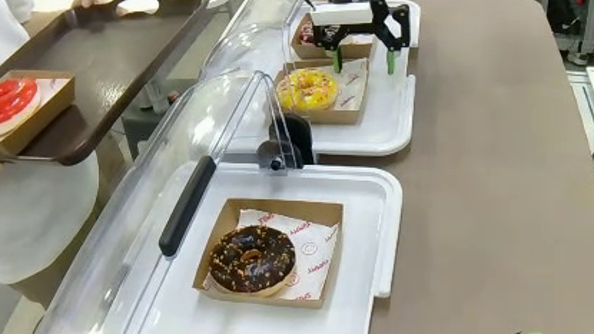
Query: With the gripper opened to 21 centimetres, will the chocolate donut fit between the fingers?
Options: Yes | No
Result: Yes
